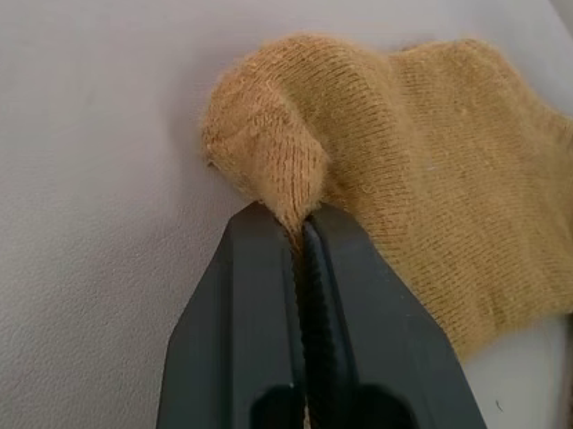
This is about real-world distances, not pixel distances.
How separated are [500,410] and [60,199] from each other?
0.371 feet

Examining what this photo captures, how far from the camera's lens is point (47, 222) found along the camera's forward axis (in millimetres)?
85

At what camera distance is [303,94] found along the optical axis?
0.359 feet

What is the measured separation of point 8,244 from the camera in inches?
3.18

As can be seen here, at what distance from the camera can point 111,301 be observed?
0.087m

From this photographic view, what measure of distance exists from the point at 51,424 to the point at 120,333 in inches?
0.64

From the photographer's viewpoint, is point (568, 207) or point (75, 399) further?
point (568, 207)

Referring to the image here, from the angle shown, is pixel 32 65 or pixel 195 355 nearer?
pixel 195 355

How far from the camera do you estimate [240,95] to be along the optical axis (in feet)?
0.349

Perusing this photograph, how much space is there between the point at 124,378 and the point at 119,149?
0.132ft

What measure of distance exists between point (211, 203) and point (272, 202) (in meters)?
0.017

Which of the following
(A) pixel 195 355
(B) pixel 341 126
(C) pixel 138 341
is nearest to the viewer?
(A) pixel 195 355

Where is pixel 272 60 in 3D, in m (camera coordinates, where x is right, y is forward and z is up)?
(-0.003, 0.109, 0.032)

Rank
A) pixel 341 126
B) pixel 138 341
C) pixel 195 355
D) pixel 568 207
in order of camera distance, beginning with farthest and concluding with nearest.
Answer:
1. pixel 568 207
2. pixel 341 126
3. pixel 138 341
4. pixel 195 355

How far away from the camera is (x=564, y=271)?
0.502ft

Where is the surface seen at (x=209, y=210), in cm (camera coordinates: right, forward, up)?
(-1.5, 10.3, 0.1)

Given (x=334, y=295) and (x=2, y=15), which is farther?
(x=2, y=15)

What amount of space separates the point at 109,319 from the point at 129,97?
0.043 metres

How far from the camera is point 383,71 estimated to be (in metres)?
0.125

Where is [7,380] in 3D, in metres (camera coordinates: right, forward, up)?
(-0.040, 0.075, -0.024)

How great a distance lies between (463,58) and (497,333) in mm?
73

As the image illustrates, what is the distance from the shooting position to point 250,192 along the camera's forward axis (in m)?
0.100

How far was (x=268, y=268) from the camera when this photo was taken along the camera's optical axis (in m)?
0.074
